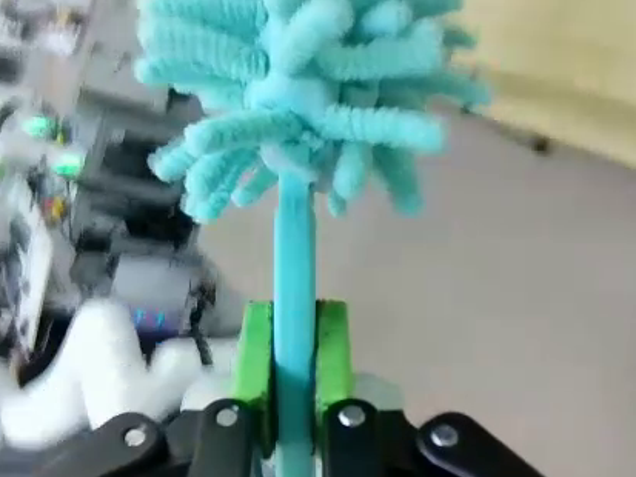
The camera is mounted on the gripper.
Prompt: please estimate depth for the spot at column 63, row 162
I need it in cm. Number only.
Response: 211.1

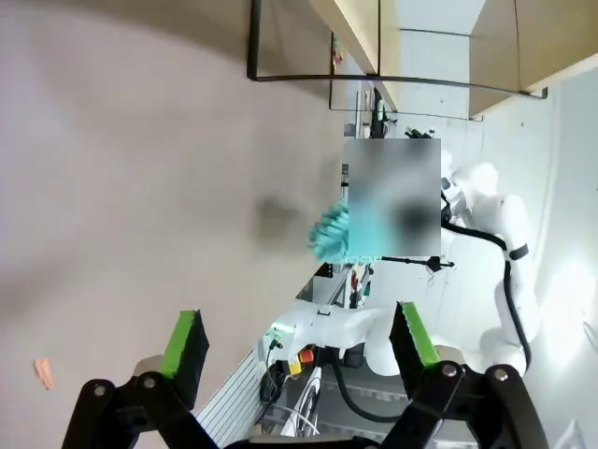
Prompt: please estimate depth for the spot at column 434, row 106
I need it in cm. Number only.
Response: 308.9

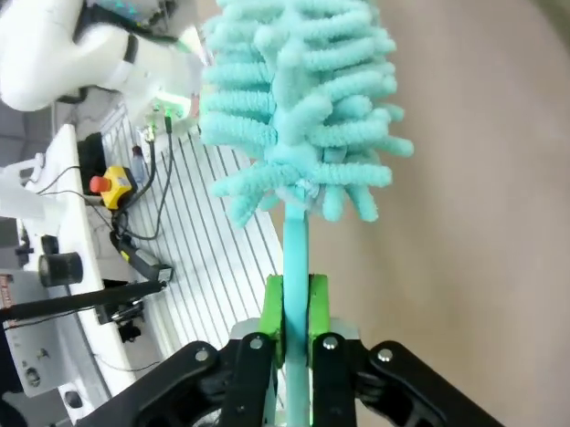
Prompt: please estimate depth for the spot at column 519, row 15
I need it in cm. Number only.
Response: 25.0

